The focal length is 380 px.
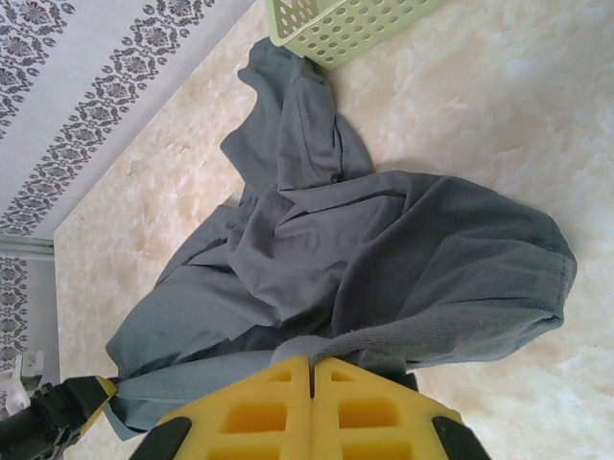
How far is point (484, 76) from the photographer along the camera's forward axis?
0.32m

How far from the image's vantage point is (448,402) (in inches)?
11.83

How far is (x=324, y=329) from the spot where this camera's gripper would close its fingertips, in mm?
279

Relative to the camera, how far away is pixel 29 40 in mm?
497

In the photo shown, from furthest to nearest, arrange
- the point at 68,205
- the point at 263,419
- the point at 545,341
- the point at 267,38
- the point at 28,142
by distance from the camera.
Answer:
the point at 68,205 → the point at 28,142 → the point at 267,38 → the point at 545,341 → the point at 263,419

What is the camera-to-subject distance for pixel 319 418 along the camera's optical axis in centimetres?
6.3

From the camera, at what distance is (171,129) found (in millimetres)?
613

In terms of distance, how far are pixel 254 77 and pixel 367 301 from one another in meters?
0.30

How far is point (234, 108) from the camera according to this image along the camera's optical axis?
1.700 ft

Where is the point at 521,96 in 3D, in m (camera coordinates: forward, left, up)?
(0.297, -0.170, 0.110)

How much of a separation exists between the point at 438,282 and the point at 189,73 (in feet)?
1.72

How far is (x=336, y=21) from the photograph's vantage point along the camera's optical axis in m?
0.34

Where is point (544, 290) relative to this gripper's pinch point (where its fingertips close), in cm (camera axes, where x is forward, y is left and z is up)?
(12.4, -13.7, 0.2)

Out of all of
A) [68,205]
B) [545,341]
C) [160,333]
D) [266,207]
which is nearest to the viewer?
[545,341]

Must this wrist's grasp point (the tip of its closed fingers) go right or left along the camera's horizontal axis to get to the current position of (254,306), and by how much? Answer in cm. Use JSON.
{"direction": "left", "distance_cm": 5.7}

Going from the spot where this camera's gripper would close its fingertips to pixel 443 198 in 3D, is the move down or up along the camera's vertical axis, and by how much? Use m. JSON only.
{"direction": "up", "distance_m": 0.063}

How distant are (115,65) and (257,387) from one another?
0.63 metres

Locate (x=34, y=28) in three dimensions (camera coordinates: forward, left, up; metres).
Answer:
(0.486, 0.355, 0.268)

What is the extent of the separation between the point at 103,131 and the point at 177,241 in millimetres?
277

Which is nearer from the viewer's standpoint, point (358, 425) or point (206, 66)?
point (358, 425)

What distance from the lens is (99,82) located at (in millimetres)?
579

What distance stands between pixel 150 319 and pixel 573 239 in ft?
1.61

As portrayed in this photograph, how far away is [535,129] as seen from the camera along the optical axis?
288mm

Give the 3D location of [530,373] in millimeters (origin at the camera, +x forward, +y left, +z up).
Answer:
(269, -161, -100)

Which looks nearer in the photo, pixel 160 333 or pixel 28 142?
pixel 160 333

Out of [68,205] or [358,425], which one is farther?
[68,205]

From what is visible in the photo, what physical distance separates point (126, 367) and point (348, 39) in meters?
0.53
